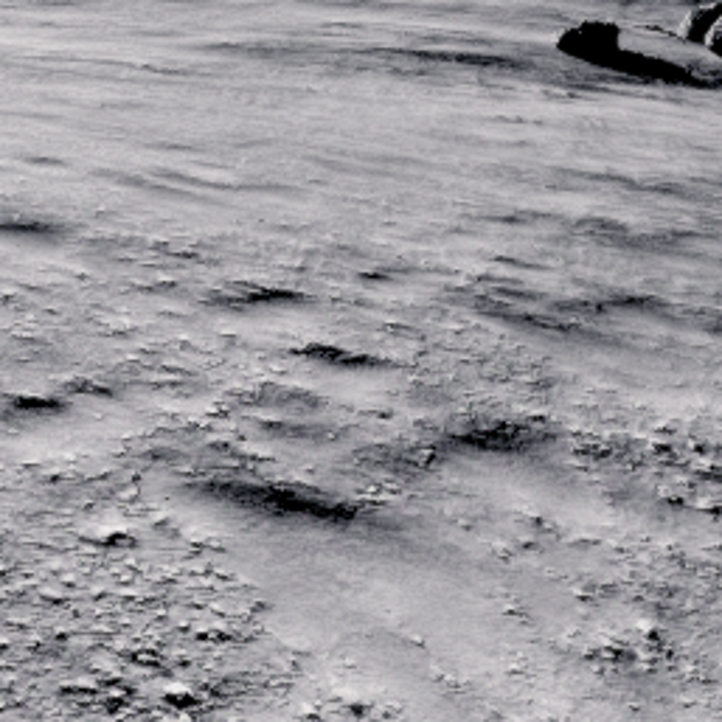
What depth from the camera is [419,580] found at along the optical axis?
14.3 ft

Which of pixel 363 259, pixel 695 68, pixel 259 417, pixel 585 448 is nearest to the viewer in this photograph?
pixel 259 417

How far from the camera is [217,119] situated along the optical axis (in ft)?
49.0

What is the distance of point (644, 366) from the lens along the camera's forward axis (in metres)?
7.85

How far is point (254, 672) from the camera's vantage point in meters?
3.49

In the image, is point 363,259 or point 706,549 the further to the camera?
point 363,259

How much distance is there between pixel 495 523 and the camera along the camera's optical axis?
16.4 feet

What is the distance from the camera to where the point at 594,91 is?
26838mm

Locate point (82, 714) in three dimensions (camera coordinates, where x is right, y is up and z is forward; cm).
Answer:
(-92, -113, 306)

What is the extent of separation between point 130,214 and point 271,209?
1931mm

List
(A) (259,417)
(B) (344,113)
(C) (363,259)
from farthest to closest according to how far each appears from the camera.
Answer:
(B) (344,113) → (C) (363,259) → (A) (259,417)

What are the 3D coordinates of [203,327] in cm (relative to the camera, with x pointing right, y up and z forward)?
(-110, 25, 623)

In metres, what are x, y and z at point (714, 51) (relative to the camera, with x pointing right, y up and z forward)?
(15.12, 13.71, 40.86)

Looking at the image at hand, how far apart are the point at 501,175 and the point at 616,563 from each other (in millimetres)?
10343

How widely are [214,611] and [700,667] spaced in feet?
7.05

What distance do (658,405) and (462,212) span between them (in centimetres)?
519

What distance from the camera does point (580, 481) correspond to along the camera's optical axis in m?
5.69

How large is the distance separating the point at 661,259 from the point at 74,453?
346 inches

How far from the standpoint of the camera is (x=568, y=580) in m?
4.75

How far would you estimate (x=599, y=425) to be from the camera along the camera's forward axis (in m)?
6.52

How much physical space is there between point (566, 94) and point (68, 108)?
630 inches

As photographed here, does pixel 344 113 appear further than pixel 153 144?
Yes

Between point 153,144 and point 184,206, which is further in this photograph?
point 153,144
